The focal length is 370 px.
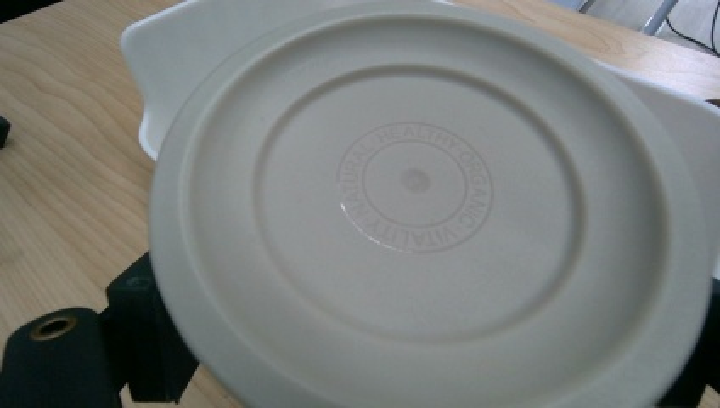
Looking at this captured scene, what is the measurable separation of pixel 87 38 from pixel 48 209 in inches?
7.58

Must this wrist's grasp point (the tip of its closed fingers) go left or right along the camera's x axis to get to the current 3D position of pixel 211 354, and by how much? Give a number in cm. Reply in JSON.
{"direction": "left", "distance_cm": 3.1}

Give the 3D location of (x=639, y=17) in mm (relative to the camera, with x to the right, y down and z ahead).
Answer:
(1155, -766, 1511)

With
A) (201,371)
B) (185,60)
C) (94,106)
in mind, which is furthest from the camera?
(94,106)

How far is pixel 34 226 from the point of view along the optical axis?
0.210 meters

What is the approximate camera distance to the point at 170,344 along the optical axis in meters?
0.066

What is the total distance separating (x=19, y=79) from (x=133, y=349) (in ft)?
1.131

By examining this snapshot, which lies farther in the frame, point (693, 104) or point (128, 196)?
point (128, 196)

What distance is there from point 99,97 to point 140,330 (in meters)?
0.286

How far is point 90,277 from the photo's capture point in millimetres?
192

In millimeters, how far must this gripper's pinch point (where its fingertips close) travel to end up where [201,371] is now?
119

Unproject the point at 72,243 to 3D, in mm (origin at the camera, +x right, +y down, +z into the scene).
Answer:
(-160, 22, 204)

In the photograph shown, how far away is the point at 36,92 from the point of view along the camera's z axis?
281mm

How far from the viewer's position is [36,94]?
0.280 m

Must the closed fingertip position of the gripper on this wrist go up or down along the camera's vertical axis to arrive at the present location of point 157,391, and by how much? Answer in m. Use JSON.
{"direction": "down", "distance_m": 0.028}

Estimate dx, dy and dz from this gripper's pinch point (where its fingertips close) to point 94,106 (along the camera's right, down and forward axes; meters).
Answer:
(-0.205, -0.079, 0.159)

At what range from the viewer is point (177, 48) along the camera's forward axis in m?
0.186

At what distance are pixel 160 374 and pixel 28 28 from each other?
42.4cm

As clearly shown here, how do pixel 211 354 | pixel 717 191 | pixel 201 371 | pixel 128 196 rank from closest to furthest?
pixel 211 354 → pixel 717 191 → pixel 201 371 → pixel 128 196

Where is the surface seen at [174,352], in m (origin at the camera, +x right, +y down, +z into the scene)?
(-0.034, 0.027, 0.067)

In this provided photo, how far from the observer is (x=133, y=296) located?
6.1 cm

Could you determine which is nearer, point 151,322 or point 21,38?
point 151,322

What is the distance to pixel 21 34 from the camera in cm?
32.7

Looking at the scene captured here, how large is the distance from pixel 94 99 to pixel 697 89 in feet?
1.573

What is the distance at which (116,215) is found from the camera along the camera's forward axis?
0.707 ft

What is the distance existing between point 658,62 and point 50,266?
479 millimetres

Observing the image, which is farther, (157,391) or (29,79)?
(29,79)
